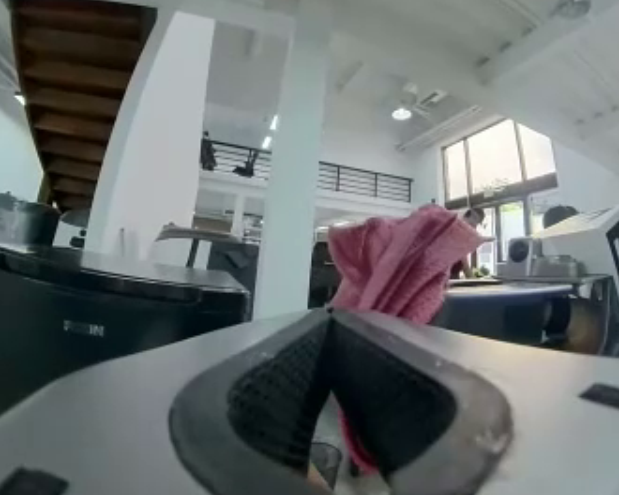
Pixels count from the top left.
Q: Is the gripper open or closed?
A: The gripper is closed, with its fingertips together.
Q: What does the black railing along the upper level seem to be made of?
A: The railing seems to be made of metal.
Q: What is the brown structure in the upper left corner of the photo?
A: A staircase
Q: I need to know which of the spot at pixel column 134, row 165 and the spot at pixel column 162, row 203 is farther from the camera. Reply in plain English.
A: Of the spot at pixel column 134, row 165 and the spot at pixel column 162, row 203, the more remote from the camera is the spot at pixel column 162, row 203.
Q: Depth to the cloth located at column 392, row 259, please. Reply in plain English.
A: In this image, the depth of the cloth located at column 392, row 259 is roughly 0.13 metres.
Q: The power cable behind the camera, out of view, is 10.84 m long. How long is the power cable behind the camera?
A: 10.84 m
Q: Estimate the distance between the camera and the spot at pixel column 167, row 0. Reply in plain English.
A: Judging by eye, the spot at pixel column 167, row 0 is 1.21 metres from the camera.
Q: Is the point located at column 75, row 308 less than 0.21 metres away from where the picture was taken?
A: nope
